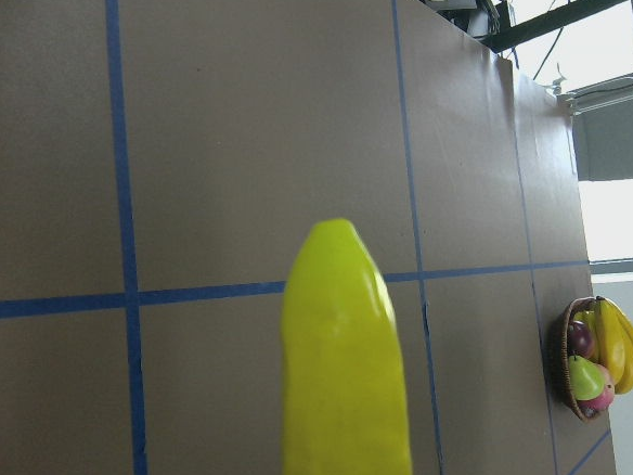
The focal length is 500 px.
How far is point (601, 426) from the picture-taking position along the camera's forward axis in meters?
1.145

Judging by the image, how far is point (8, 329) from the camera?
0.292 meters

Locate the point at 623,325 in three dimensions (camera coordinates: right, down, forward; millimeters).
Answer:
(597, 172, 983)

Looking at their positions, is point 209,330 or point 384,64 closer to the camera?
point 209,330

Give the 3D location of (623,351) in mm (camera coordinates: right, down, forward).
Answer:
(592, 220, 973)

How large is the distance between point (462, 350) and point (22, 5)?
626 mm

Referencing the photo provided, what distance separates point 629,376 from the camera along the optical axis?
0.984 meters

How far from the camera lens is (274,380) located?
0.440 meters

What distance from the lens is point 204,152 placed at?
1.357 feet

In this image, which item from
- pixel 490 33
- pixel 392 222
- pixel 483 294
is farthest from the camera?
pixel 490 33

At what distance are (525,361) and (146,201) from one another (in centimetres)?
72.9

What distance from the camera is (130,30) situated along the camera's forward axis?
1.237ft

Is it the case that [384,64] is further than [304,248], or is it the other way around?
[384,64]

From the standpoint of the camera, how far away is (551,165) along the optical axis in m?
1.106

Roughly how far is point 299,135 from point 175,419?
287mm

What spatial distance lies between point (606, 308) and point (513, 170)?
0.328 m

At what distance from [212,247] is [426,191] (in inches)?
14.41

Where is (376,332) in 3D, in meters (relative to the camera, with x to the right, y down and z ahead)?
(0.016, 0.025, 0.135)

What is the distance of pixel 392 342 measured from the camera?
138 millimetres

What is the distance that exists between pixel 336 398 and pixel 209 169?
1.038ft

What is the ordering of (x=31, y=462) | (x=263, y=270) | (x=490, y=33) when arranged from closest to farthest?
(x=31, y=462) < (x=263, y=270) < (x=490, y=33)

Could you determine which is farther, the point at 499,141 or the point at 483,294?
the point at 499,141

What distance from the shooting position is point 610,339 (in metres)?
0.959
